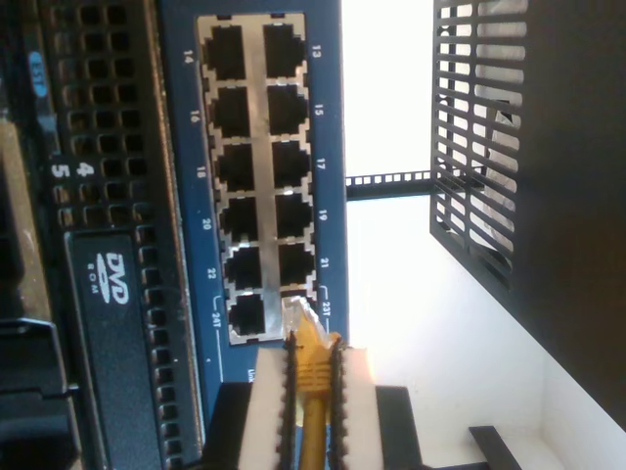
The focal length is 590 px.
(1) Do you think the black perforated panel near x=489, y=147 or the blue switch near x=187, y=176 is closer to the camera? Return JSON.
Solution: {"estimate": "blue switch"}
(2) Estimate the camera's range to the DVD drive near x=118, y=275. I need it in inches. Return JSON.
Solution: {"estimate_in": 5.8}
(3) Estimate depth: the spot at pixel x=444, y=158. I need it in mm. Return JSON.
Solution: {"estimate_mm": 559}
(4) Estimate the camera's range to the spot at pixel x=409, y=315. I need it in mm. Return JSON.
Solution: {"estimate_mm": 2507}
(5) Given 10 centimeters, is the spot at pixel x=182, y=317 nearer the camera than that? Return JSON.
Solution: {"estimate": false}
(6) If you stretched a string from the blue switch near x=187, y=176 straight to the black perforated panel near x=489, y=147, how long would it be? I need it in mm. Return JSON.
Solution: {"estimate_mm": 341}
